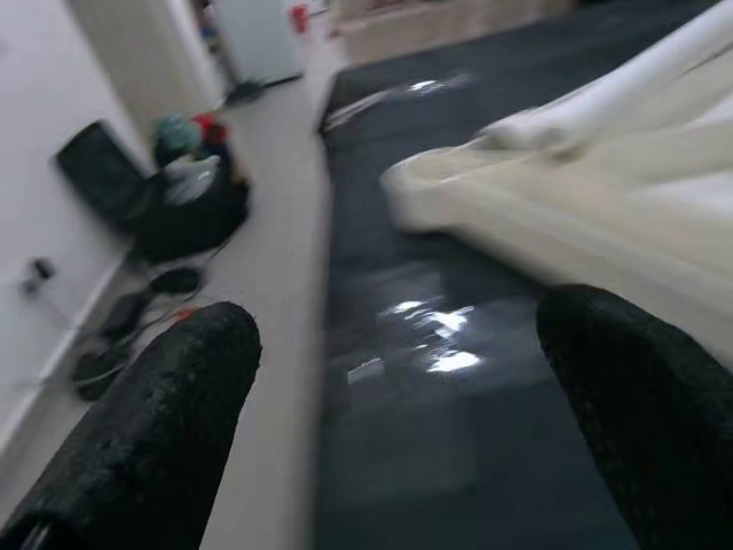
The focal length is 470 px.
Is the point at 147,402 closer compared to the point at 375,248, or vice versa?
the point at 147,402

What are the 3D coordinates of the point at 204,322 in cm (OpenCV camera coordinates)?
(-3.0, 0.8, 8.4)

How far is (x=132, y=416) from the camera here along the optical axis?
0.062 metres

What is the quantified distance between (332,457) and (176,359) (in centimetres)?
18.0

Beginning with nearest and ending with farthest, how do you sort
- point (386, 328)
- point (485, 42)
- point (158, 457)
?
point (158, 457), point (386, 328), point (485, 42)

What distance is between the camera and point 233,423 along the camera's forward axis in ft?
0.276

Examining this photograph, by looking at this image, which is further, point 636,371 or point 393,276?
point 393,276

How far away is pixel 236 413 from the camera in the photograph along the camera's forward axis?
0.285 feet

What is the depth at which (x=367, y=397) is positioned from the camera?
0.261 meters

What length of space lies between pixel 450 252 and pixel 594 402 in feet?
0.828

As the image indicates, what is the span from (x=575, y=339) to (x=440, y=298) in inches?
8.52

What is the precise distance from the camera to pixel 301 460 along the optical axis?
0.777ft

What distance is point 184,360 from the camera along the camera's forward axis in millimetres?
73

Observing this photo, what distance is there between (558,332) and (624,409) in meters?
0.022

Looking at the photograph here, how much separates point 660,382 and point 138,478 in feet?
0.235

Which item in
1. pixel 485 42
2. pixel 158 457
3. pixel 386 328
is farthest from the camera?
pixel 485 42

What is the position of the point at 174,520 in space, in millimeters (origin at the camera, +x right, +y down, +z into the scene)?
(-27, 33, 63)

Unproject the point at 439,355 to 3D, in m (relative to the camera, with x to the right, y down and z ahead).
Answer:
(0.040, 0.045, 0.272)

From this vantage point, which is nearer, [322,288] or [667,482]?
[667,482]

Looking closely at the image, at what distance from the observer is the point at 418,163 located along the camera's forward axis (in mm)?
363

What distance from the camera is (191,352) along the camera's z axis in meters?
0.075

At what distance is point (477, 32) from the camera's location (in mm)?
1082
